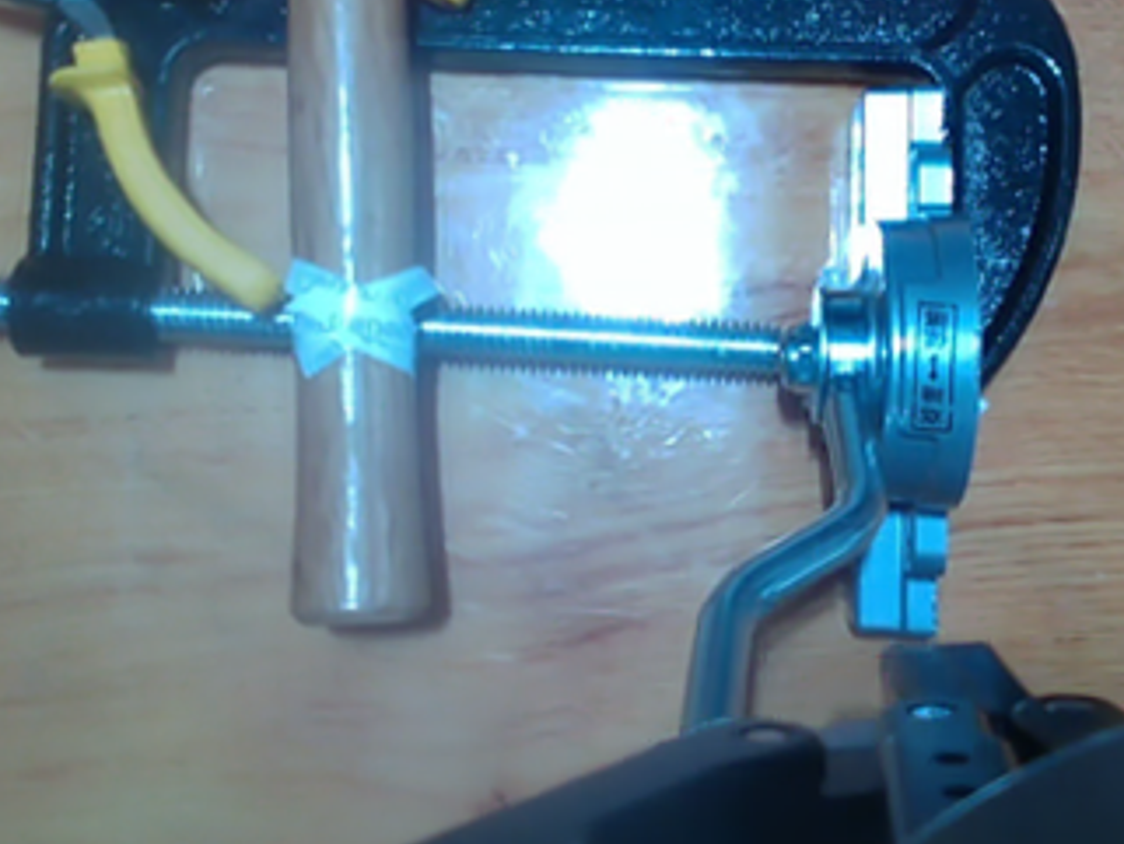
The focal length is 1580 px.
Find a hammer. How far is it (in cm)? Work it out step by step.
Position in the image: (365, 548)
Endpoints: (290, 152), (420, 151)
Apparent size = √((420 − 290)² + (152 − 151)²) = 130 px
Physical size ≈ 3.4 cm
Depth = focal length × physical size / apparent size = 1580 × 3.4 / 130 = 41.3 cm
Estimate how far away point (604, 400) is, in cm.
46.0
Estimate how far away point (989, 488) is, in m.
0.457
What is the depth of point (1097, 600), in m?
0.454
